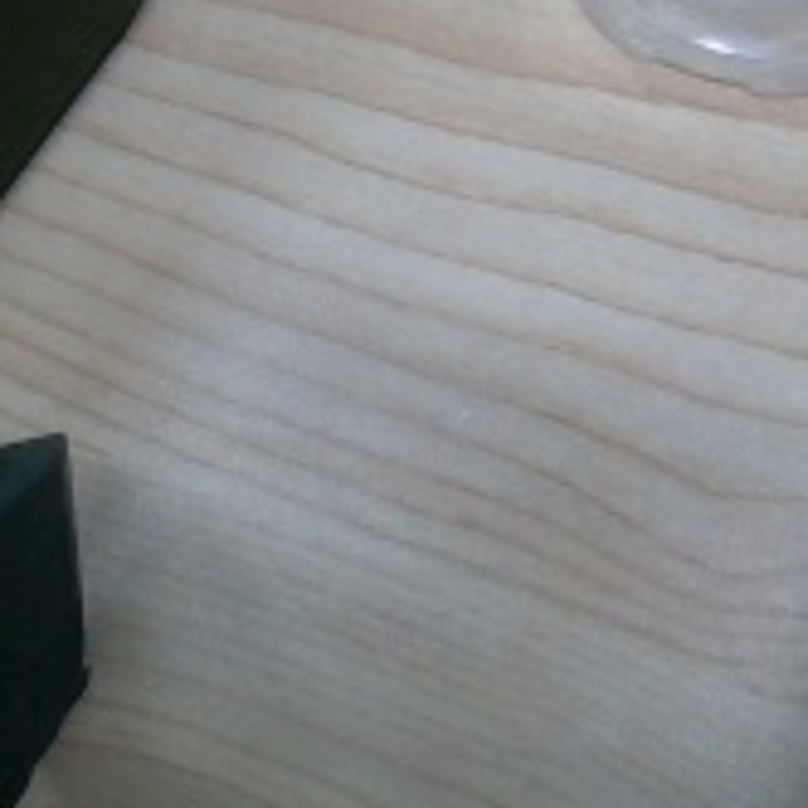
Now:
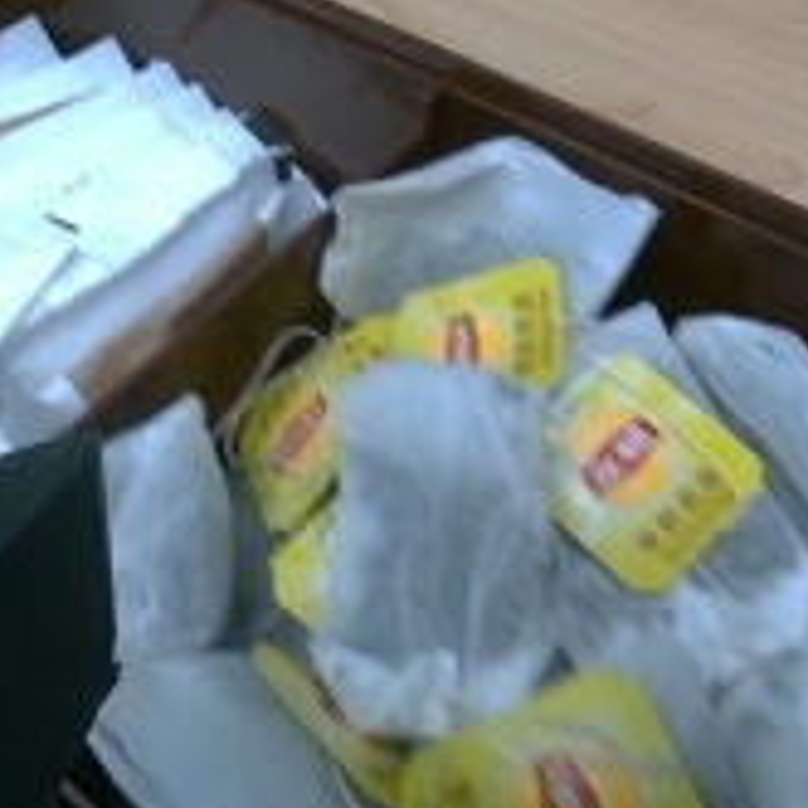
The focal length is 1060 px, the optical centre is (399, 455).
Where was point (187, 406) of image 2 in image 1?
out of view
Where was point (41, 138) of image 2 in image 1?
out of view
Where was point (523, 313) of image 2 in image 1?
out of view
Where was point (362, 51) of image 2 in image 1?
out of view
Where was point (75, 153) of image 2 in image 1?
out of view
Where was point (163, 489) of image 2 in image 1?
out of view
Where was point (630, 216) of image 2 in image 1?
out of view
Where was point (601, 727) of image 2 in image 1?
out of view
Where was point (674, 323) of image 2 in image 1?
out of view
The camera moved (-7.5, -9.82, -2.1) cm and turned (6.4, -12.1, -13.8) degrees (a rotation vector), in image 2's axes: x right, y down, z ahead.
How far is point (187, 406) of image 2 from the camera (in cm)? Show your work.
Same point in image 1: out of view, so can't triangulate
Estimated depth ≈ 15.7 cm
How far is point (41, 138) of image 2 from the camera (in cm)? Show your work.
Same point in image 1: out of view, so can't triangulate
Estimated depth ≈ 22.8 cm
